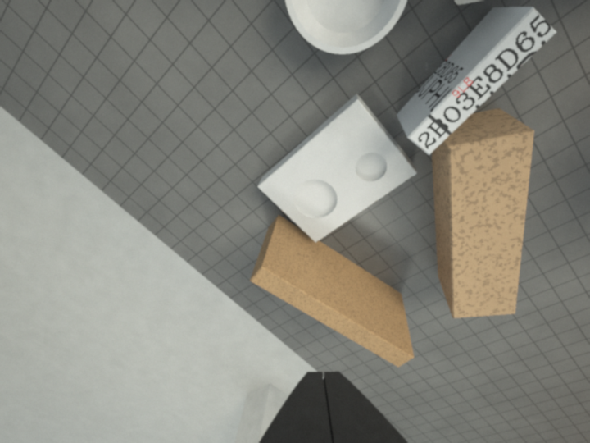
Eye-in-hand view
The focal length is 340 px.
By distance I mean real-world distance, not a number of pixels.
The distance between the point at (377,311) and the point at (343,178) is 0.10 m.
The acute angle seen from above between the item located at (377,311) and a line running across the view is 34°.
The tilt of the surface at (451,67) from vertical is 0°.
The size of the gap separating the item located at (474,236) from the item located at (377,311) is 0.03 m.
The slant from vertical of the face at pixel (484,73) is 90°.
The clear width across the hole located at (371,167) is 0.02 m.
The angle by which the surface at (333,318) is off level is 0°.
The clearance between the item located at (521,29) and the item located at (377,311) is 0.10 m.
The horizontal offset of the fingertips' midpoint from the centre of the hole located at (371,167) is 0.06 m.
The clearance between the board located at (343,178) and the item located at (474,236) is 0.01 m.
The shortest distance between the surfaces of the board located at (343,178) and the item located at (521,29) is 0.01 m.
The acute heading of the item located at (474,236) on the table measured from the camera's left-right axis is 76°.
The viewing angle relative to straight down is 33°.
